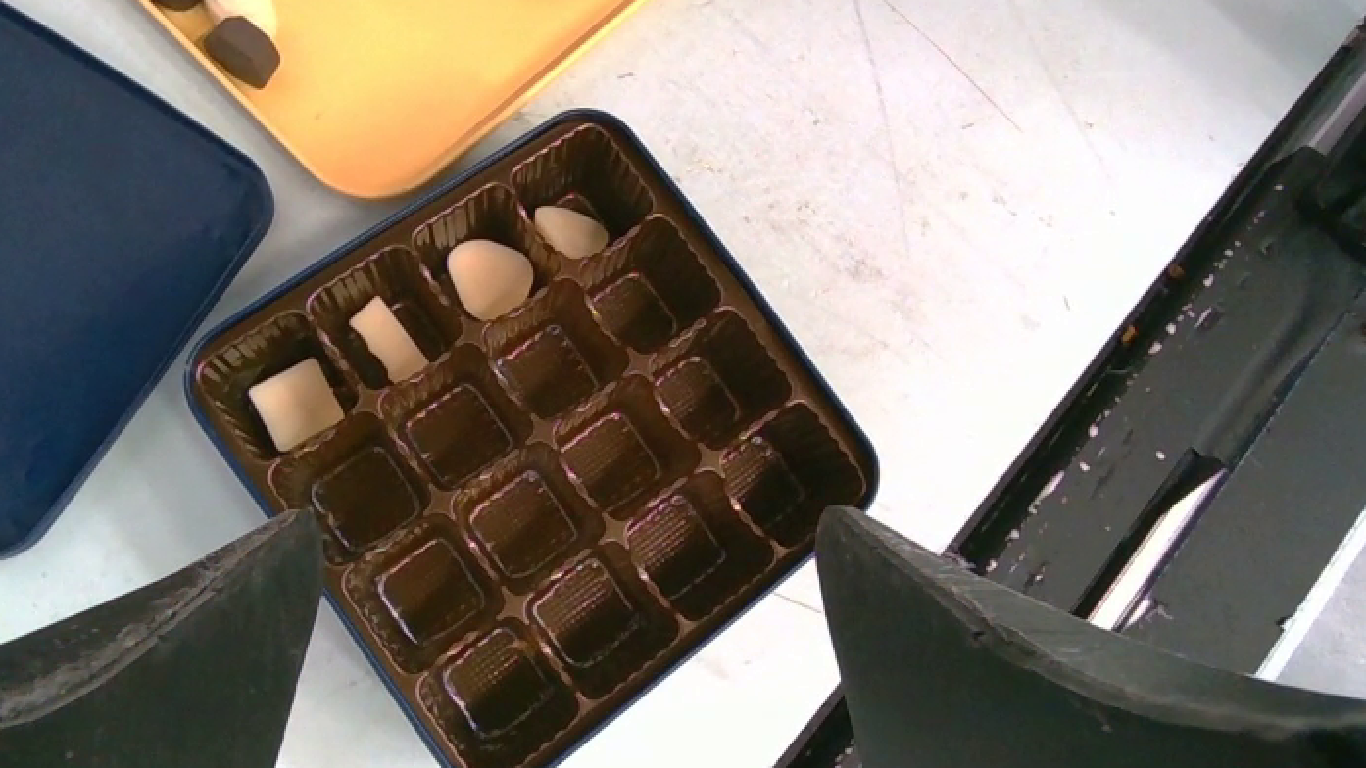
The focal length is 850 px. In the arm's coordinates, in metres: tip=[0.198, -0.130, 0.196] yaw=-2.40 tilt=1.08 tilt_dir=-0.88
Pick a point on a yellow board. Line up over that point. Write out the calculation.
Yellow board: pixel (420, 40)
Spot straight below the gripper: (522, 556)
Gap right in the picture ≈ -0.047 m
Gap up in the picture ≈ 0.222 m
Picture right, in the arm's axes = (cos(yaw), sin(yaw)) = (cos(-2.40), sin(-2.40)) = (-0.737, -0.675)
Picture up, in the arm's axes = (-sin(yaw), cos(yaw)) = (0.675, -0.737)
Move = gap right × picture right + gap up × picture up = -0.047 × (-0.737, -0.675) + 0.222 × (0.675, -0.737) = (0.184, -0.132) m
Target = tip + move = (0.198, -0.130) + (0.184, -0.132) = (0.382, -0.262) m
Distance to move = √(0.184² + (-0.132)²) = 0.226 m
Lined up before moving (within 0.02 m)? 0.226 ≥ 0.02, so no
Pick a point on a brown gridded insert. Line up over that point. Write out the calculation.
Brown gridded insert: pixel (571, 490)
Spot straight below the gripper: (522, 556)
Gap right in the picture ≈ 0.016 m
Gap up in the picture ≈ 0.023 m
Picture right, in the arm's axes = (cos(yaw), sin(yaw)) = (cos(-2.40), sin(-2.40)) = (-0.737, -0.675)
Picture up, in the arm's axes = (-sin(yaw), cos(yaw)) = (0.675, -0.737)
Move = gap right × picture right + gap up × picture up = 0.016 × (-0.737, -0.675) + 0.023 × (0.675, -0.737) = (0.004, -0.028) m
Target = tip + move = (0.198, -0.130) + (0.004, -0.028) = (0.202, -0.158) m
Distance to move = √(0.004² + (-0.028)²) = 0.028 m
Lined up before moving (within 0.02 m)? 0.028 ≥ 0.02, so no
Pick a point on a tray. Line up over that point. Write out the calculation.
Tray: pixel (4, 224)
Spot straight below the gripper: (522, 556)
Gap right in the picture ≈ -0.208 m
Gap up in the picture ≈ 0.130 m
Picture right, in the arm's axes = (cos(yaw), sin(yaw)) = (cos(-2.40), sin(-2.40)) = (-0.737, -0.675)
Picture up, in the arm's axes = (-sin(yaw), cos(yaw)) = (0.675, -0.737)
Move = gap right × picture right + gap up × picture up = -0.208 × (-0.737, -0.675) + 0.130 × (0.675, -0.737) = (0.241, 0.045) m
Target = tip + move = (0.198, -0.130) + (0.241, 0.045) = (0.439, -0.085) m
Distance to move = √(0.241² + 0.045²) = 0.245 m
Lined up before moving (within 0.02 m)? 0.245 ≥ 0.02, so no
